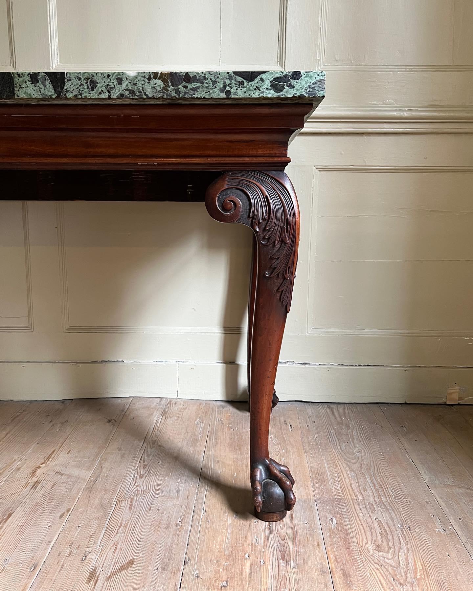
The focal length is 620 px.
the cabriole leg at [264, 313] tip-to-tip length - 652 mm
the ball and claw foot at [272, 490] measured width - 78 mm
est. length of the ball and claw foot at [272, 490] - 121 mm
